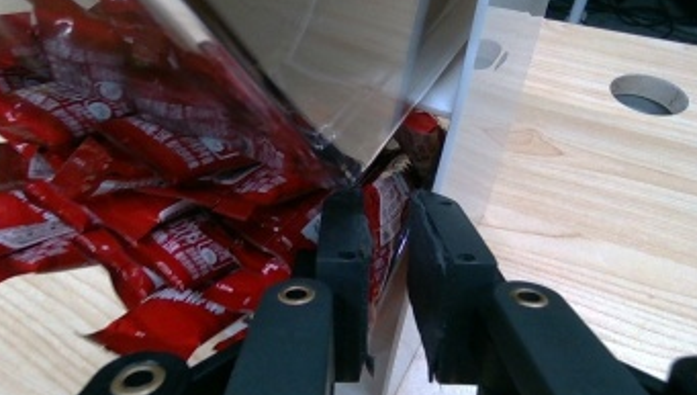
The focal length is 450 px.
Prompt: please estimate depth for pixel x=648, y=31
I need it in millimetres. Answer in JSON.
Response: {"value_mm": 1609}

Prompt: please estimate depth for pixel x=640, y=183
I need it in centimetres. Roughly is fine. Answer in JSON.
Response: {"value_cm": 25}

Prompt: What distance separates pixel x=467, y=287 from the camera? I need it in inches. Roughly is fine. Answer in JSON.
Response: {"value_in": 3}

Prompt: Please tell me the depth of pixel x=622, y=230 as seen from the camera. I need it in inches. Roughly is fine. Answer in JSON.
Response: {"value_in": 9}

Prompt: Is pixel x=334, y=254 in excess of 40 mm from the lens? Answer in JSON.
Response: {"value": true}

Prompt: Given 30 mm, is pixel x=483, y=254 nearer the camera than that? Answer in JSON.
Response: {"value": false}

